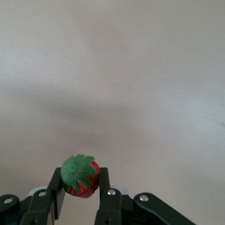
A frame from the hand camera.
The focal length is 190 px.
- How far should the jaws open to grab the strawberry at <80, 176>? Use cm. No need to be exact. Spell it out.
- three centimetres
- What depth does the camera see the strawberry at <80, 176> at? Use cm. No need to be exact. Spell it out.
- fourteen centimetres
